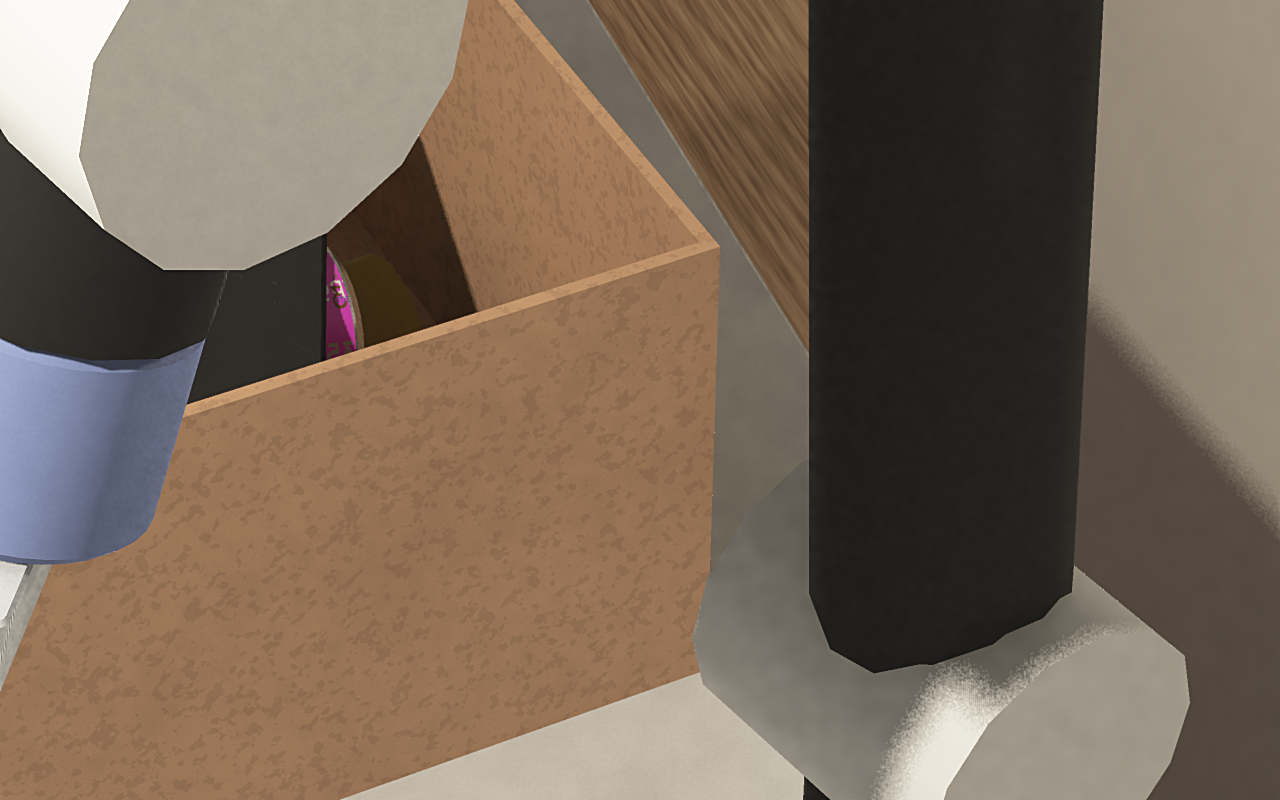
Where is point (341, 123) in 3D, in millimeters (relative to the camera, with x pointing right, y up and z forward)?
(-56, 51, 871)

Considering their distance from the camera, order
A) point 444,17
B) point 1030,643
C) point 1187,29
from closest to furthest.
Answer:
point 444,17, point 1030,643, point 1187,29

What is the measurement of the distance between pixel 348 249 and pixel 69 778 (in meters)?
0.310

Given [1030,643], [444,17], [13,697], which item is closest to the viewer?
[444,17]

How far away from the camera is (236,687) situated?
53.79 inches

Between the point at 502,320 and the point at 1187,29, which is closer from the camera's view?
the point at 502,320

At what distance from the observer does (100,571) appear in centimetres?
131.2

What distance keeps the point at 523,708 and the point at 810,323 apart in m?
0.361

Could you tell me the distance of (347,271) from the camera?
1.511 meters

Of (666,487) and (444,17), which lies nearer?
(444,17)

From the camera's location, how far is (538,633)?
4.642 feet

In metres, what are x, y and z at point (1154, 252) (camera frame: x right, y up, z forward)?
(0.212, 0.061, 1.926)

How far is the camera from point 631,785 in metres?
1.424

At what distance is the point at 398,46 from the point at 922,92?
0.182 meters

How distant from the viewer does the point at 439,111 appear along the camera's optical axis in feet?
4.980

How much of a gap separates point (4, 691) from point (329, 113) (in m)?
0.490

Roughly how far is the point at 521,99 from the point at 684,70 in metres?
1.292

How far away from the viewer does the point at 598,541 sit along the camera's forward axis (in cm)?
140.3

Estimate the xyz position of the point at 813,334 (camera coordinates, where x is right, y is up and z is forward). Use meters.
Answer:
(0.041, 0.015, 1.097)

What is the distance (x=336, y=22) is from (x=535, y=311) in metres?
0.479

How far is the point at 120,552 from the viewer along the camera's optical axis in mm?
1311

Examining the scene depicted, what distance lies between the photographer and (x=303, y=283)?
1415 millimetres

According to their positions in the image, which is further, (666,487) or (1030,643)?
(666,487)
